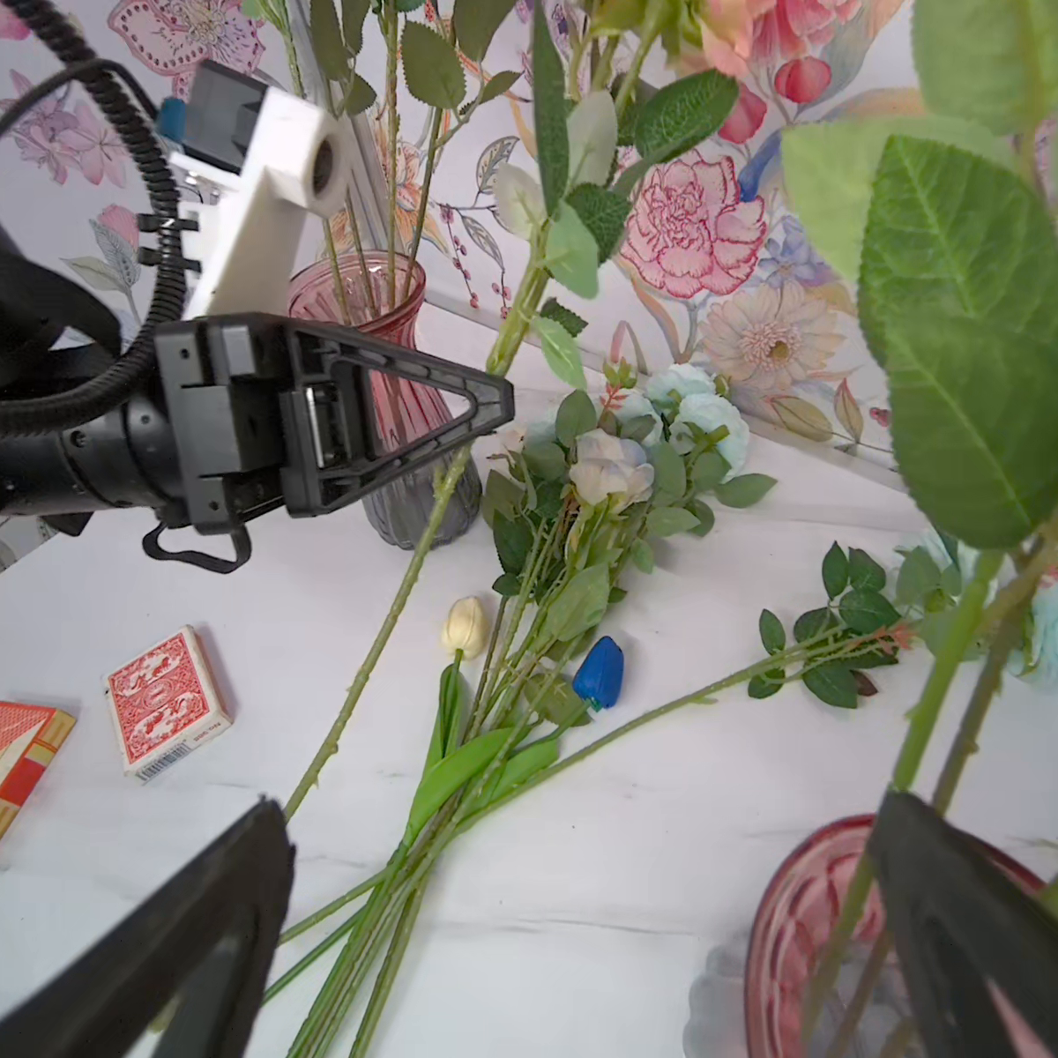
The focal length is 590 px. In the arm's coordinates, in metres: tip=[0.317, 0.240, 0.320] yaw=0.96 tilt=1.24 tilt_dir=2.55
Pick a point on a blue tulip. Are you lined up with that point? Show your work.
Blue tulip: at (600, 670)
Spot straight below the gripper: (622, 1040)
Error right in the picture ≈ -0.006 m
Error up in the picture ≈ 0.181 m
Picture right, in the arm's axes = (cos(yaw), sin(yaw)) = (cos(0.96), sin(0.96)) = (0.574, 0.819)
Picture up, in the arm's axes = (-sin(yaw), cos(yaw)) = (-0.819, 0.574)
Move = error right × picture right + error up × picture up = -0.006 × (0.574, 0.819) + 0.181 × (-0.819, 0.574) = (-0.152, 0.099) m
Target = tip + move = (0.317, 0.240) + (-0.152, 0.099) = (0.165, 0.339) m
Length of the move = √((-0.152)² + 0.099²) = 0.181 m
Lined up (within 0.02 m)? 0.181 ≥ 0.02, so no
